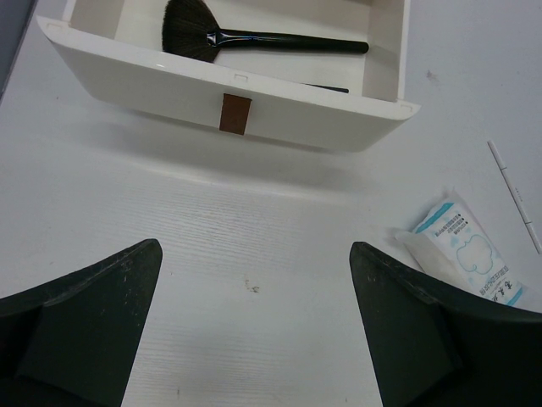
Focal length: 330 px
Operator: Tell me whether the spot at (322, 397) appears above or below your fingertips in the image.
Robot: The spot at (322, 397) appears below the fingertips in the image.
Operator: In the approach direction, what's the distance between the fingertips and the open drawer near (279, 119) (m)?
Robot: Estimated 0.14m.
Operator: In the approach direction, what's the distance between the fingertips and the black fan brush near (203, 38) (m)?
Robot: Estimated 0.21m.
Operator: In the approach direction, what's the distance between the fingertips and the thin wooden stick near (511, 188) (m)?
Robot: Estimated 0.20m.
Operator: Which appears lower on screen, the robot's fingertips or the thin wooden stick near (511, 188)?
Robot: In the image, the robot's fingertips appear lower than the thin wooden stick near (511, 188).
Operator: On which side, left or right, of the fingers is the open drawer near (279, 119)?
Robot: Hmm, right.
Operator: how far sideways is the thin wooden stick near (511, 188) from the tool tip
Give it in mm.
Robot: My estimate is 311mm right.
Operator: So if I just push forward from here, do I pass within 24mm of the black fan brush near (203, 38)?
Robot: No
